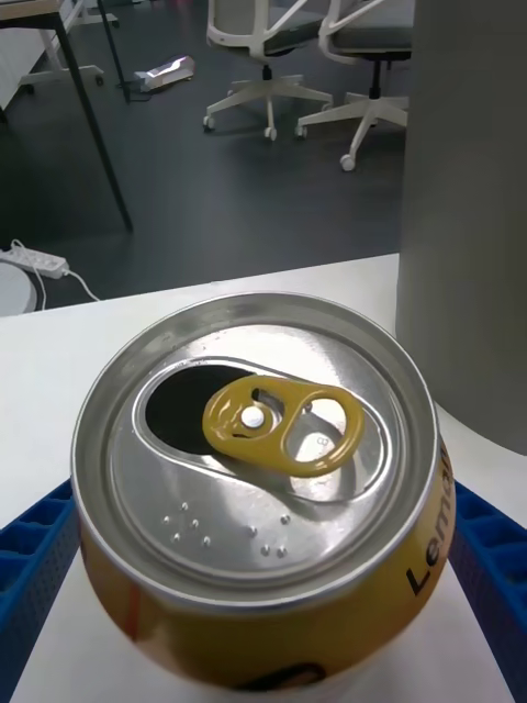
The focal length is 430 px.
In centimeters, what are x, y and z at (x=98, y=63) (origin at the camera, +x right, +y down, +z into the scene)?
(-120.8, -214.7, 315.5)

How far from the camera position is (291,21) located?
187.5 centimetres

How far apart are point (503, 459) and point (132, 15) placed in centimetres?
558.2

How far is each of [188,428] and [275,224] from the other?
1.62m

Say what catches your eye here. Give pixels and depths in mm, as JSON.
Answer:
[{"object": "can", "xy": [265, 439], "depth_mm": 63}]

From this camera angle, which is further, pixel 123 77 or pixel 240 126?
pixel 123 77

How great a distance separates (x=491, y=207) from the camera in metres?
0.13

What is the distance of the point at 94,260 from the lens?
156.3 centimetres

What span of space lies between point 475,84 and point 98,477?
132mm

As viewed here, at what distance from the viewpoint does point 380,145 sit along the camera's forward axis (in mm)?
1956

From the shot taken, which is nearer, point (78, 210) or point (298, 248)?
point (298, 248)

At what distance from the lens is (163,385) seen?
0.07m

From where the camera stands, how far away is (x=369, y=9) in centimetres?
158.7

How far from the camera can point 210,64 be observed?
9.936ft

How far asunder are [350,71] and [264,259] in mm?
1840

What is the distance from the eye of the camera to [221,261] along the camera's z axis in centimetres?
149.0

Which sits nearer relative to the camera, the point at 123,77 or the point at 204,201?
the point at 204,201

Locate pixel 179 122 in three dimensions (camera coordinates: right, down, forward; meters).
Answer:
(-0.453, -1.274, 2.360)
